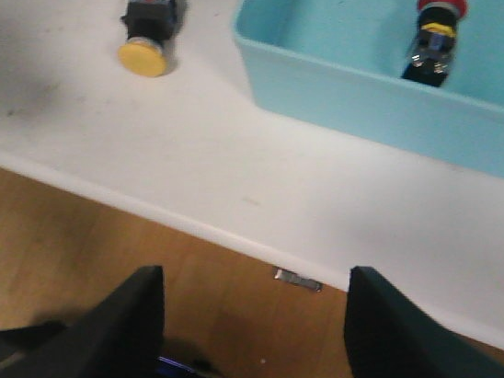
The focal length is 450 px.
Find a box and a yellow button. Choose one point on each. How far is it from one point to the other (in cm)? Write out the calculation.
Box: at (324, 44), depth ≈ 38.8 cm
Yellow button: at (142, 57), depth ≈ 36.7 cm
Difference across the image ≈ 15.1 cm
Depth difference = 38.8 − 36.7 = 2.1 cm
Straight-line distance = √(difference across the image² + depth difference²) = √(15.1² + 2.1²) = 15.2 cm
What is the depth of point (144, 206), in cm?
35.7
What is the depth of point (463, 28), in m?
0.390
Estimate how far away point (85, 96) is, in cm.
38.6
